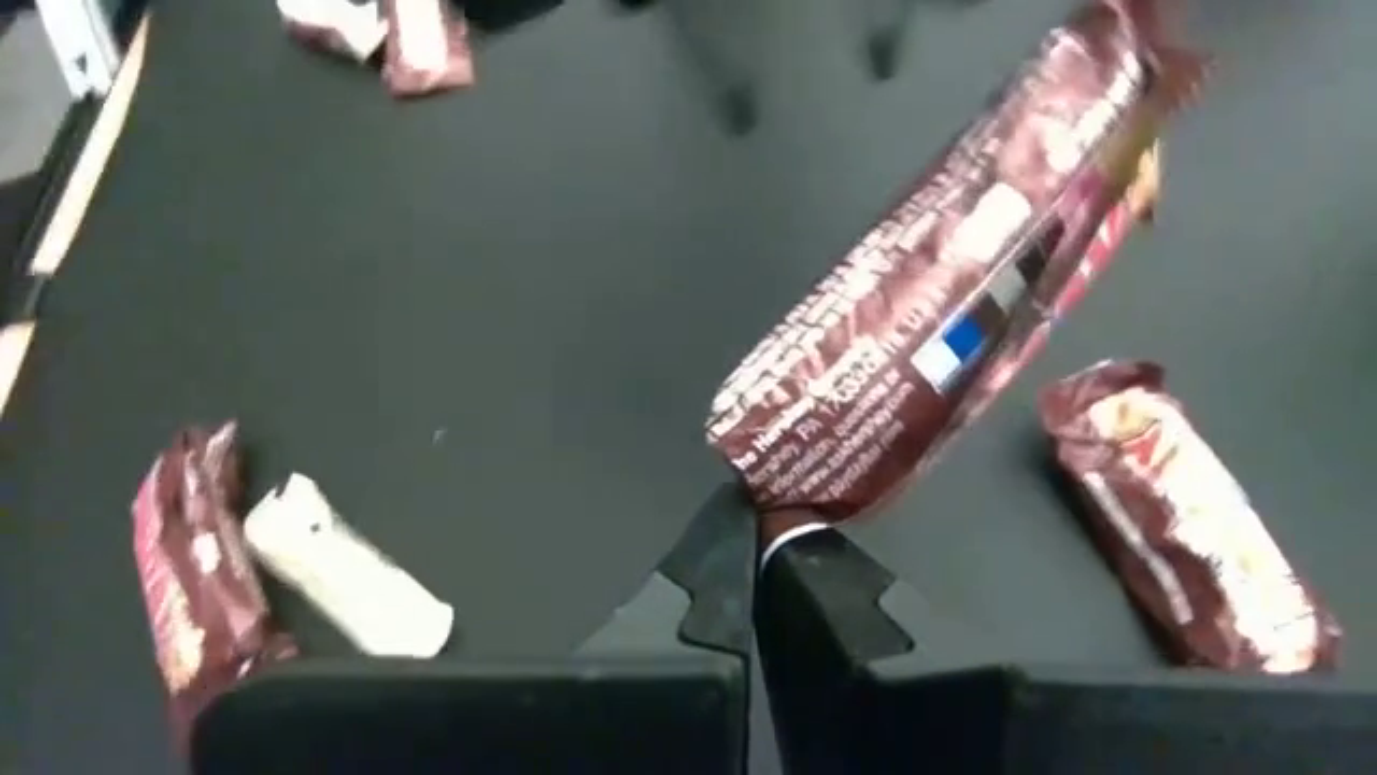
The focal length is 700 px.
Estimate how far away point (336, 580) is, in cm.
19.7
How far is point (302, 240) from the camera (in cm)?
29.9
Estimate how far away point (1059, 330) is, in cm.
23.5
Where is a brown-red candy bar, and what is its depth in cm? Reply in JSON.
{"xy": [1240, 616], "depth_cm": 16.4}
